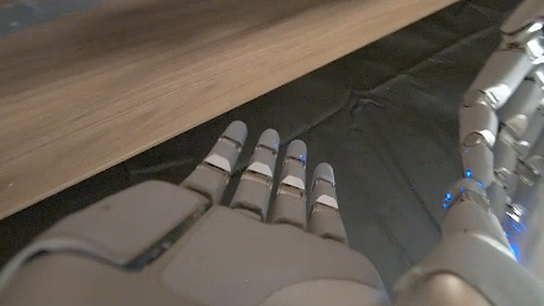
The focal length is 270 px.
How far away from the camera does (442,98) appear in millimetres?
539

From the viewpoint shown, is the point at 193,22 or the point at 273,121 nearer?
the point at 193,22

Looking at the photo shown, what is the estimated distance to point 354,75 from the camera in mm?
547

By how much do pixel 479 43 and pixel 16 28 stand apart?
0.765 m

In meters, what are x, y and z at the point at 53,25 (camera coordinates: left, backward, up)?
(0.148, -0.218, 0.081)

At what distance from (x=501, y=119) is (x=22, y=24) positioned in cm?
31.5

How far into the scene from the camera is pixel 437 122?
1.710 feet

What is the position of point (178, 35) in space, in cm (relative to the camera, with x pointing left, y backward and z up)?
(8.3, -27.1, 10.0)

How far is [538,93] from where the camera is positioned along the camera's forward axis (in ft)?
0.491

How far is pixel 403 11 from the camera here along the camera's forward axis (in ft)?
1.411

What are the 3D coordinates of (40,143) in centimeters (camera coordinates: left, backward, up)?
(22.9, -31.6, 0.8)

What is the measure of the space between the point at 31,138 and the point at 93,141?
2.14 inches

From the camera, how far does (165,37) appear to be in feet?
0.877

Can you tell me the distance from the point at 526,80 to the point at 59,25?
0.316 metres

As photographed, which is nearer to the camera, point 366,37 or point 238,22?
point 238,22

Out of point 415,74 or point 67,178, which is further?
point 415,74

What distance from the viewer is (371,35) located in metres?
0.445

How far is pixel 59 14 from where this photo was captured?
21.3 cm

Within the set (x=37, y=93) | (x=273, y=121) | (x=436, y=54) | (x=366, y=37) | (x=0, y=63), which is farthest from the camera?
(x=436, y=54)

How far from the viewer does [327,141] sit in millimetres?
507

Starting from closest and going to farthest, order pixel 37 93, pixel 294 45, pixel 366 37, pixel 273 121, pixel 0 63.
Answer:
pixel 0 63 → pixel 37 93 → pixel 294 45 → pixel 366 37 → pixel 273 121

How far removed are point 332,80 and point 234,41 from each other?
0.282m

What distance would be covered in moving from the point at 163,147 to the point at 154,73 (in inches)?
7.75
